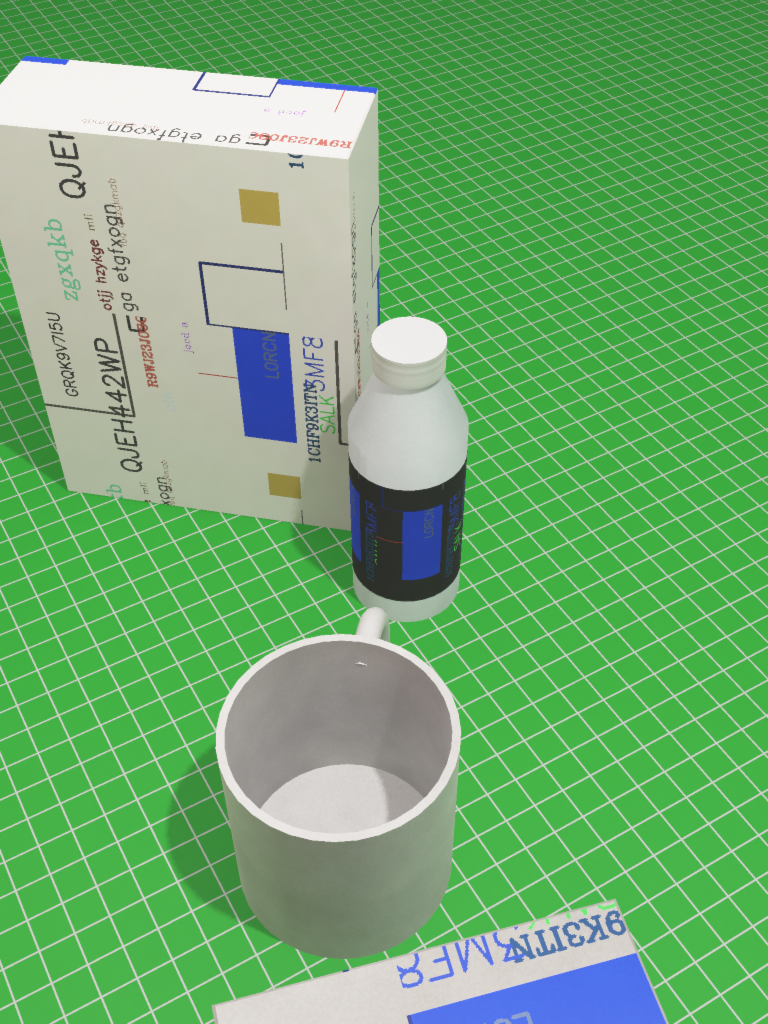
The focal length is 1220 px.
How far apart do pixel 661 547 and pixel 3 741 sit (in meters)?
0.322

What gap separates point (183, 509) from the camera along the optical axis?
0.624 m

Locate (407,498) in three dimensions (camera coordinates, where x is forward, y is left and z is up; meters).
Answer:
(0.513, -0.010, 0.006)

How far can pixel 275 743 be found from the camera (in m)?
0.483

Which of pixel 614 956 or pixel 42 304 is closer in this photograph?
pixel 614 956

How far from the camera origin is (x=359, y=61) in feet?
3.166

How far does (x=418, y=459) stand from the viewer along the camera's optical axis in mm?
498

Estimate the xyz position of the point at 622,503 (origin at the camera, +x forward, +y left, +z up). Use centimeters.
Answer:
(62.5, -12.2, 0.4)

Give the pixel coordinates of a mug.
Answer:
(341, 772)

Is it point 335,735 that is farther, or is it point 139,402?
point 139,402

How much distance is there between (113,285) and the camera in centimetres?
52.9

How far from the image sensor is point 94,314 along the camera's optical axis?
543 millimetres

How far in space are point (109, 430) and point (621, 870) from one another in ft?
1.021

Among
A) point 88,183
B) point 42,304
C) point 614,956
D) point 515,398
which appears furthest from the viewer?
point 515,398

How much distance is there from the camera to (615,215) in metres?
0.811

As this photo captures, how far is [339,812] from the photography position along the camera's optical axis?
1.635 ft

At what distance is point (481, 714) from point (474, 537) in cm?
10.6

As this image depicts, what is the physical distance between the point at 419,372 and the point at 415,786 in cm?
17.0
